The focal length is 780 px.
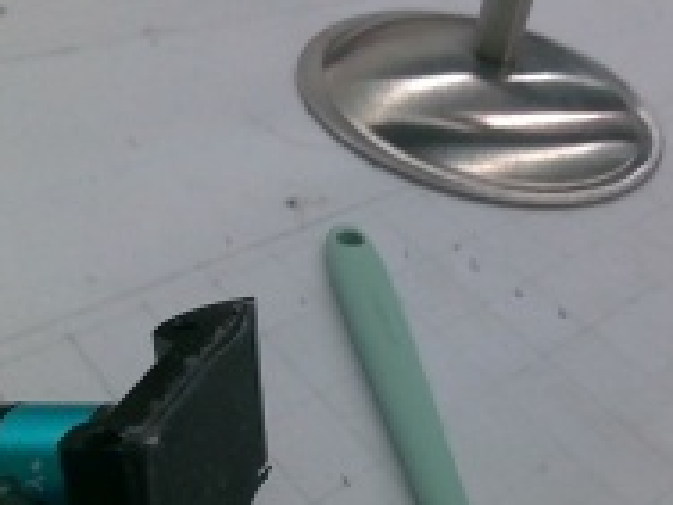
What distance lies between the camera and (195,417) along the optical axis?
0.080 metres

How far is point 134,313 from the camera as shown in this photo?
0.664 ft

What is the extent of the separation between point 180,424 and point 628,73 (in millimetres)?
333

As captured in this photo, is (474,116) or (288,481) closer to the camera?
(288,481)

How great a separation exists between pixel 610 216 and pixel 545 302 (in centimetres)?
5.8

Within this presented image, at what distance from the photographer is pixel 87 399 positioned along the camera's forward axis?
0.592 ft

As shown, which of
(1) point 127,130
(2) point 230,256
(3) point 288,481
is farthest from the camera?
(1) point 127,130

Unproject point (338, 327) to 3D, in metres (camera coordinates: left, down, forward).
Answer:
(-0.001, 0.020, 0.206)

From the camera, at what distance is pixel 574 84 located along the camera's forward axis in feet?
1.031

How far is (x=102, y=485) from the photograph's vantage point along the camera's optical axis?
69 millimetres

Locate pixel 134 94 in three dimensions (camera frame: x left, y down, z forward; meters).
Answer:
(0.068, -0.054, 0.283)

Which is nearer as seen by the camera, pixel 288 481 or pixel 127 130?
pixel 288 481

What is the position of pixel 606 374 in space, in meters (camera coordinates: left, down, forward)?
(-0.074, 0.033, 0.203)

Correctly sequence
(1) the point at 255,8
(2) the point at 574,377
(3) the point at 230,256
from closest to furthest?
(2) the point at 574,377 < (3) the point at 230,256 < (1) the point at 255,8

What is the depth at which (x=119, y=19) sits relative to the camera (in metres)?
0.326

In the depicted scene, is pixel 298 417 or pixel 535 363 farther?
pixel 535 363

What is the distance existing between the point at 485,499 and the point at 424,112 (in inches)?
6.11

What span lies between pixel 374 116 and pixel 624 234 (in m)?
0.097

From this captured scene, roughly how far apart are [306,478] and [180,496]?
9.7cm

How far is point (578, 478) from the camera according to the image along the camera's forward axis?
0.175 meters

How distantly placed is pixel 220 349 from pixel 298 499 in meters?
0.086

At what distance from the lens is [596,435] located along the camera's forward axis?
186 millimetres

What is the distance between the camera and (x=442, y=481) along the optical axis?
16.9 centimetres
